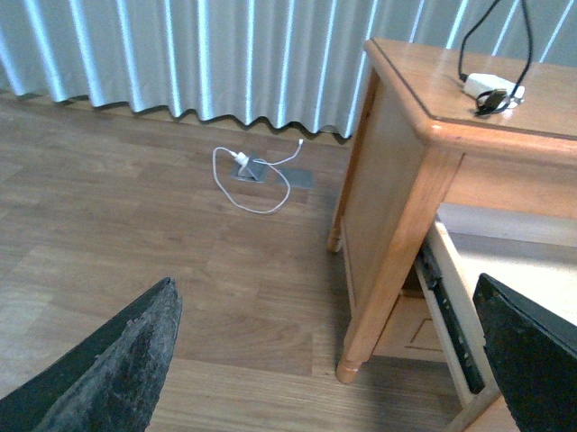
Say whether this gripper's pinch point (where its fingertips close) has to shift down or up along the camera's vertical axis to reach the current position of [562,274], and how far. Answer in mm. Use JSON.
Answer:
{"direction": "down", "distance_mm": 51}

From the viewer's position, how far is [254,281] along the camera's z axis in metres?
0.837

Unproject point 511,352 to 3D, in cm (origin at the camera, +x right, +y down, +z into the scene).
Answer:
(5.2, 3.1, 8.4)

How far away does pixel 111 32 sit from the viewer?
128.6 cm

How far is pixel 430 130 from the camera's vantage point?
326 mm

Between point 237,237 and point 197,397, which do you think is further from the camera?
point 237,237

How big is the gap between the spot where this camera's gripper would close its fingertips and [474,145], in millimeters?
293

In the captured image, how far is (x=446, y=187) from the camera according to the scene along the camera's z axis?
1.221 ft

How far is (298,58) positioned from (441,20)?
1.636ft

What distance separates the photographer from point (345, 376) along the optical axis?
0.636m

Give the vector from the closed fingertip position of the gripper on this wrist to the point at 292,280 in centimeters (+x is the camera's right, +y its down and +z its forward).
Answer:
(0.1, 11.9, 75.1)

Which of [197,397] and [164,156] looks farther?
[164,156]

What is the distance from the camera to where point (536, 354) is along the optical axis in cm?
7.6

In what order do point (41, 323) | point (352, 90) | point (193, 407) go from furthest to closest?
1. point (352, 90)
2. point (41, 323)
3. point (193, 407)

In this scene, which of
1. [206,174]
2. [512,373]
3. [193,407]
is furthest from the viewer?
[206,174]

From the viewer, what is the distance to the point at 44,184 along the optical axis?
1040 millimetres

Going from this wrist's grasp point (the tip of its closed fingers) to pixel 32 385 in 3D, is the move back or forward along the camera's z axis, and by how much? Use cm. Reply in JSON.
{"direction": "back", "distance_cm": 3.9}

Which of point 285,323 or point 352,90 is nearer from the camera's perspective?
point 285,323

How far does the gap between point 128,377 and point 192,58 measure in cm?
143.8

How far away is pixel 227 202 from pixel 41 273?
0.493 meters

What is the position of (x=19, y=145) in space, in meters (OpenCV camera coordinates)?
(-0.898, -0.254, 1.190)

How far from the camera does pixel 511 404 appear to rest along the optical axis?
84 mm

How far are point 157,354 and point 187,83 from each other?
1.464 meters

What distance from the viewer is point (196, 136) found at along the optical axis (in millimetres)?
1400

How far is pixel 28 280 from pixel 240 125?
0.996 meters

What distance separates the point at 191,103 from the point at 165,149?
0.277 m

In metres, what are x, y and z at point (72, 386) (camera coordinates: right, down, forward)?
(-0.037, 0.029, 0.062)
